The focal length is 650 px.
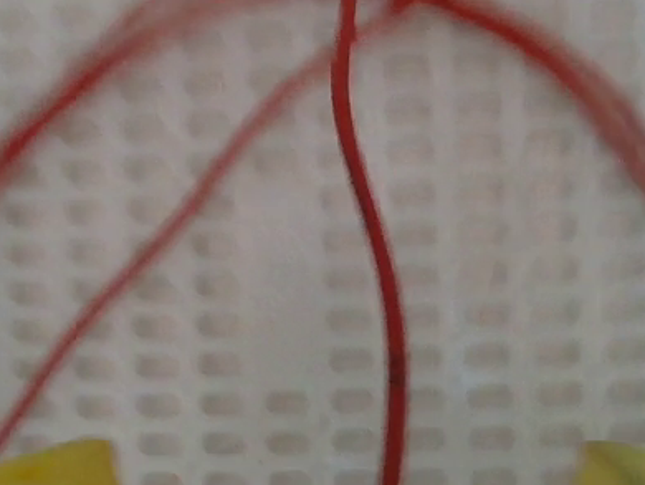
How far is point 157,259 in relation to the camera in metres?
0.157

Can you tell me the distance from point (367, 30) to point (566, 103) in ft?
0.159

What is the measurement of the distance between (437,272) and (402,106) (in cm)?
3.9

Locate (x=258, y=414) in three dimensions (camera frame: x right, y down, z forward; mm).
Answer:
(-15, 41, 155)

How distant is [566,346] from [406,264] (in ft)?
0.135

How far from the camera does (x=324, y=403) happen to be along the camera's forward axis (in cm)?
15.3

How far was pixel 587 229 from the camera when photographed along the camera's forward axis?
5.74 inches

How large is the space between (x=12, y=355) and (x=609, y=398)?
143 millimetres

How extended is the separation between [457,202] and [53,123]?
0.099 metres

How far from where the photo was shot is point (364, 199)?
152 millimetres

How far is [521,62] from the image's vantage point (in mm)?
147

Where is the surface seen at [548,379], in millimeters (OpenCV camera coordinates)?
(52, 31, 147)

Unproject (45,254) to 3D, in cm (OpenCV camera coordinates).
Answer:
(-6.8, 0.3, 16.1)

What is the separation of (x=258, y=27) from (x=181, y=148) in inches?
1.34

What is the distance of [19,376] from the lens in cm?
16.2

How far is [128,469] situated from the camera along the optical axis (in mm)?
159

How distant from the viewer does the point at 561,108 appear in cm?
14.6

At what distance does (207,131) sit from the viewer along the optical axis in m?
0.156
